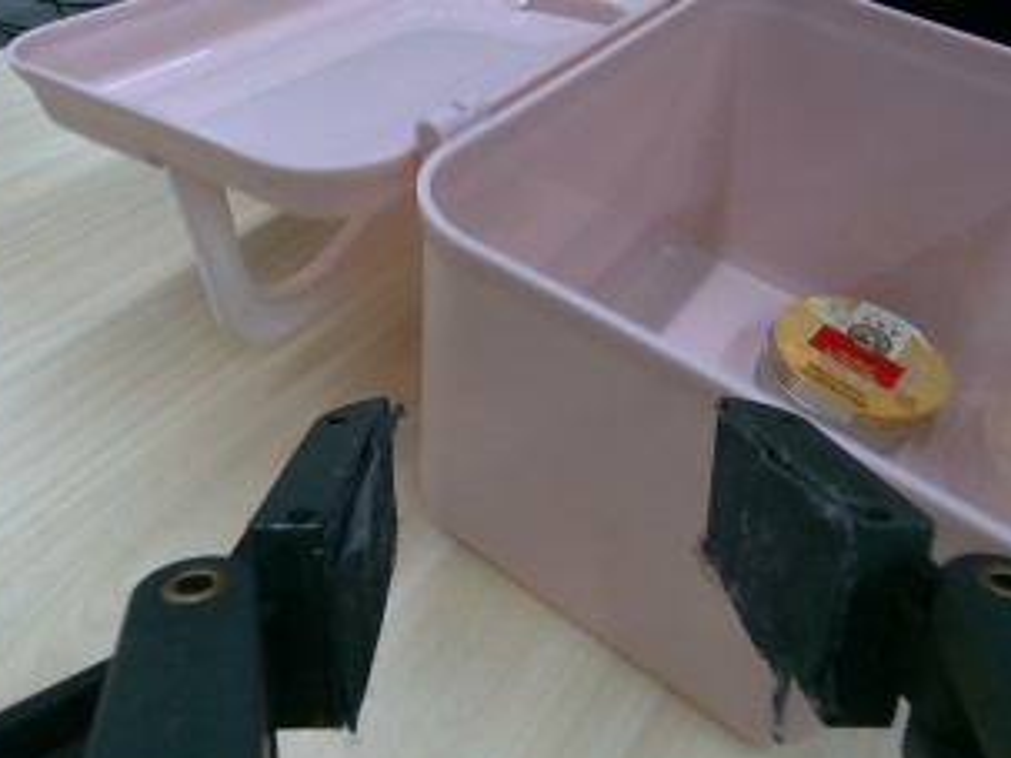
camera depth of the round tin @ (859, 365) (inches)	11.3
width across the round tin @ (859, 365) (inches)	2.8
